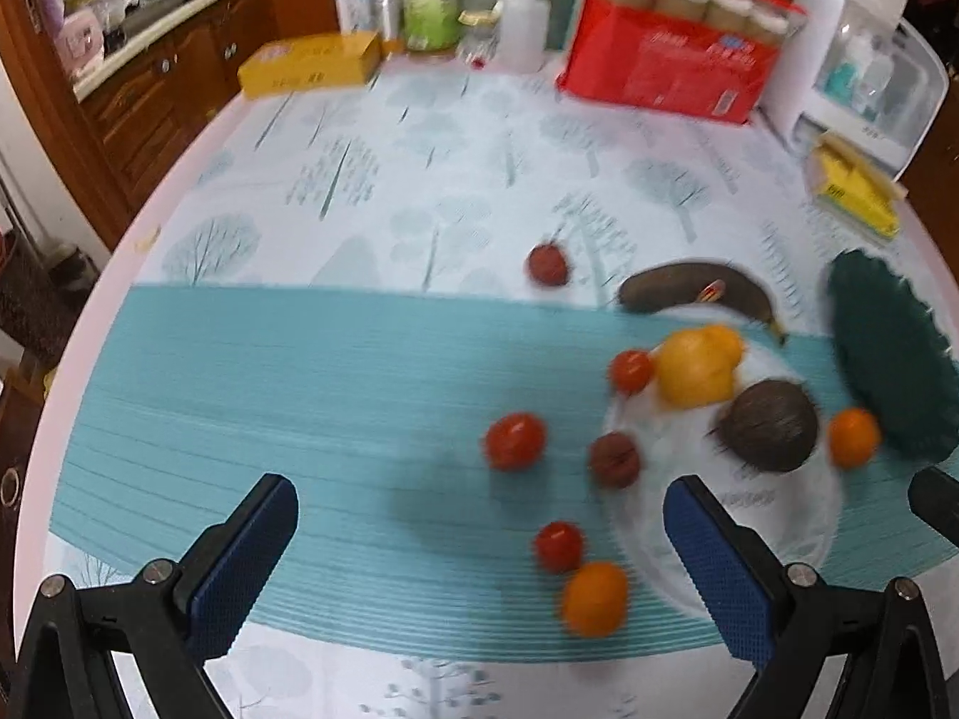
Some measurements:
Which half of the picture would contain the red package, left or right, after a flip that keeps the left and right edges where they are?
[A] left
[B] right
B

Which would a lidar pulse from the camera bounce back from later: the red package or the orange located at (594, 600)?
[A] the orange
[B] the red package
B

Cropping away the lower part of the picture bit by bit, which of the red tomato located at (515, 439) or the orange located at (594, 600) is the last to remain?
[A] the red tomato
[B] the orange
A

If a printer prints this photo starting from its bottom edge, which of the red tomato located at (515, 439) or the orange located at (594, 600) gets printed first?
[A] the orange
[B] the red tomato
A

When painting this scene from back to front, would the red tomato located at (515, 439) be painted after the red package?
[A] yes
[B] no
A

